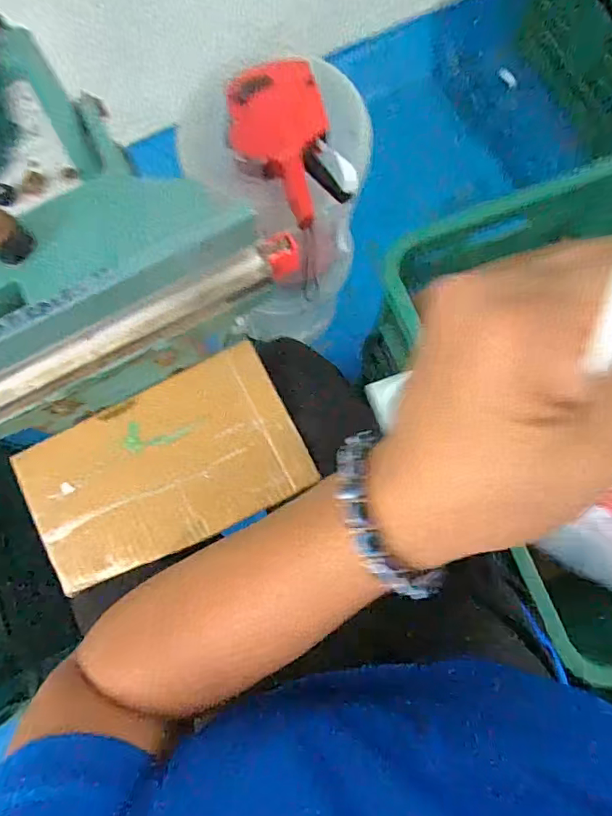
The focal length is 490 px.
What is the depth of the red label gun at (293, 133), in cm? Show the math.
Endpoints: (245, 69), (312, 225)
Real size ≈ 21.6 cm
Size in the image = √((312 - 245)² + (225 - 69)²) = 170 px
Depth = focal length × real size / size in the image = 490 × 21.6 / 170 = 62.3 cm
